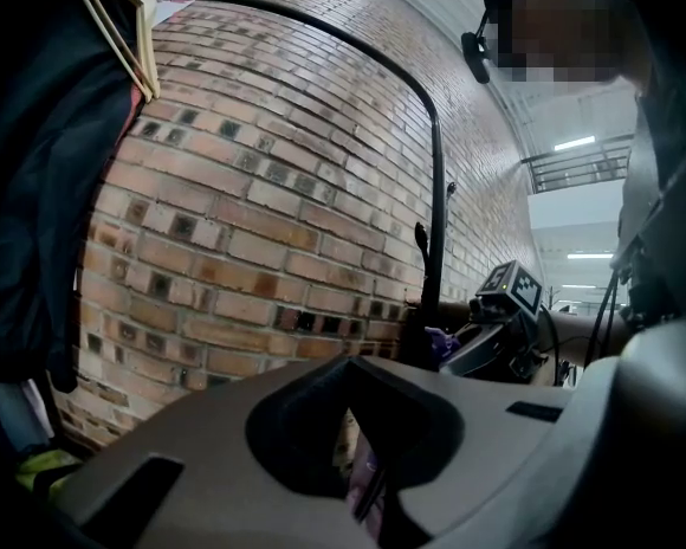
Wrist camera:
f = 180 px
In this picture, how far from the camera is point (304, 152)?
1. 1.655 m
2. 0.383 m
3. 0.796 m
2. 0.383 m
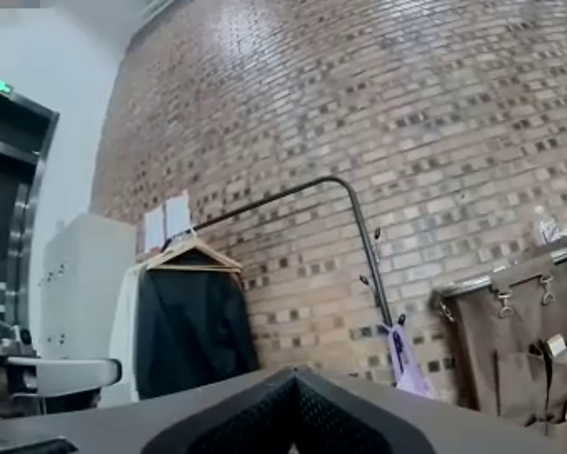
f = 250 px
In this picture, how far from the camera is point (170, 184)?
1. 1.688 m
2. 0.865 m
1. 1.688 m
